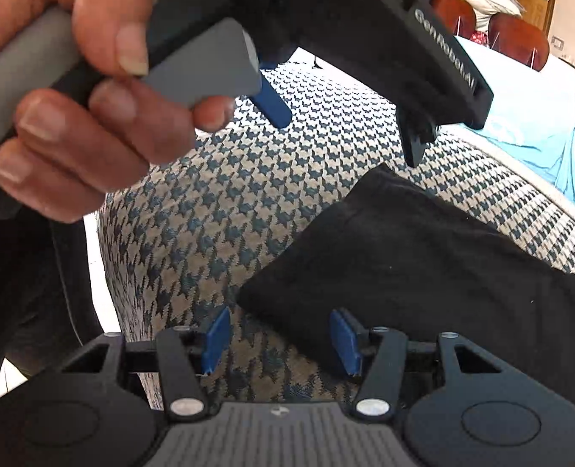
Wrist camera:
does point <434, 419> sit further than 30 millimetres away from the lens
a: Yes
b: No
a
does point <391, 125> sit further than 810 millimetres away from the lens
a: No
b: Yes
a
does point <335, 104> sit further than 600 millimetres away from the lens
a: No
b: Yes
a
